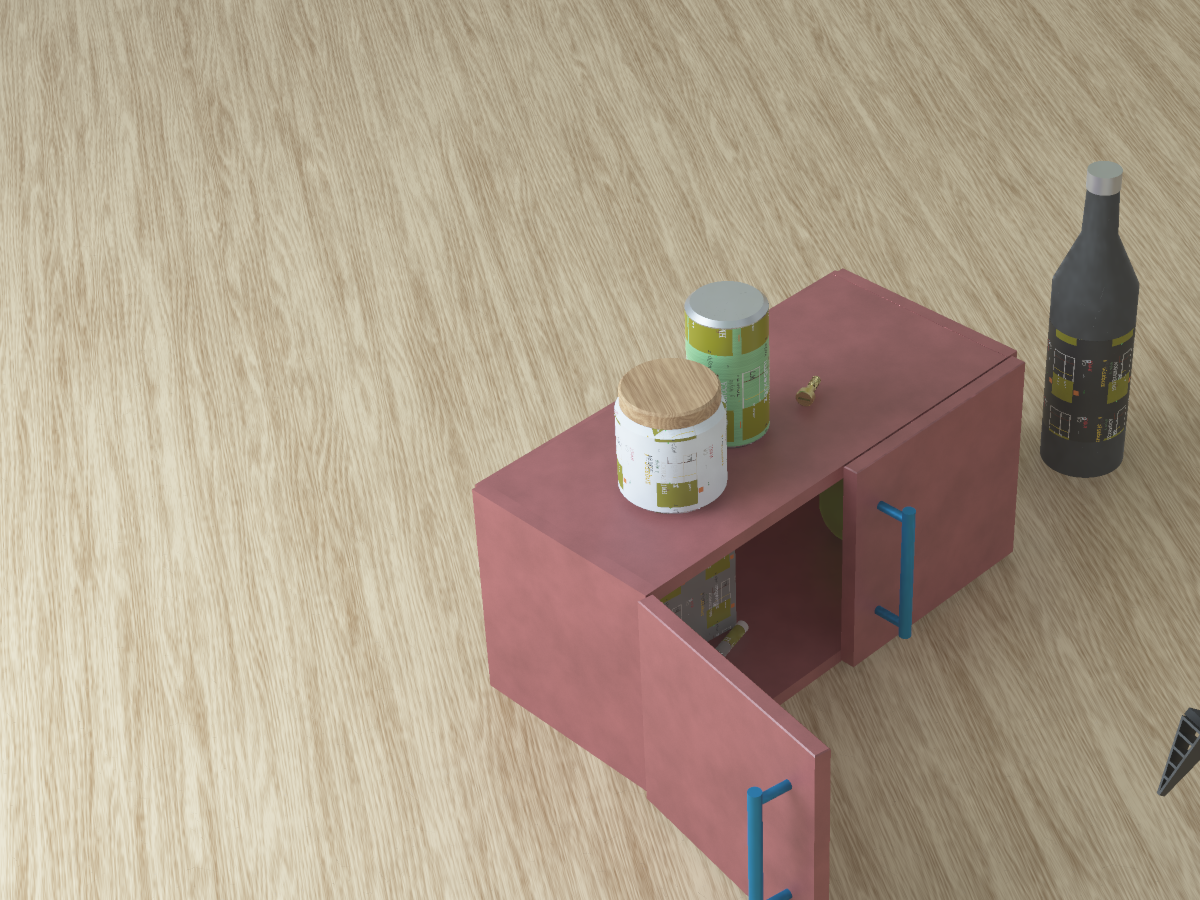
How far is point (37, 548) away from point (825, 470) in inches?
29.70

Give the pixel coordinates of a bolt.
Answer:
(808,392)

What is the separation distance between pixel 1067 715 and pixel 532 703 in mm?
436

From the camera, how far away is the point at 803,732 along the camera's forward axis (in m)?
1.757

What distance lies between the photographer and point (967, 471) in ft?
6.941

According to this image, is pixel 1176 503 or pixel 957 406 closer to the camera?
pixel 957 406

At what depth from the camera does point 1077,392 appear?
2262mm

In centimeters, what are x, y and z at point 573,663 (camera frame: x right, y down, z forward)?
(-2.1, 16.9, 200.5)

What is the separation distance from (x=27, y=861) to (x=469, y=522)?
0.527 m

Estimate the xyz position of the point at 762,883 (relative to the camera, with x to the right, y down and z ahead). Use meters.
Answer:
(0.116, 0.310, 1.815)

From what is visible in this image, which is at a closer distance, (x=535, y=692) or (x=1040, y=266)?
(x=535, y=692)

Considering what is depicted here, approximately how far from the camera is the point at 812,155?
281.3cm

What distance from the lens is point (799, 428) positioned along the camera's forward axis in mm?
2047

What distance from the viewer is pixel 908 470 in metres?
2.048

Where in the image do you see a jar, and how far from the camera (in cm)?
[671, 436], 191.4 cm

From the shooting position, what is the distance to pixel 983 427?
2105mm

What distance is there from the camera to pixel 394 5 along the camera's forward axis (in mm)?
3162

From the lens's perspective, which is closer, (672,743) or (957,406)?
(672,743)

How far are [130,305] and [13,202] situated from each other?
0.275 meters
